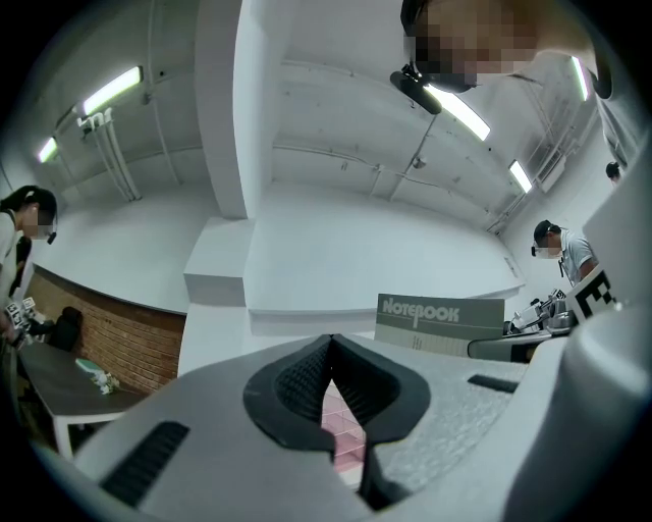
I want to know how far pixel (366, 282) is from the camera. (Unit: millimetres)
1236

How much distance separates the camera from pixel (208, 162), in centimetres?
72.3

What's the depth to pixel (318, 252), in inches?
51.8

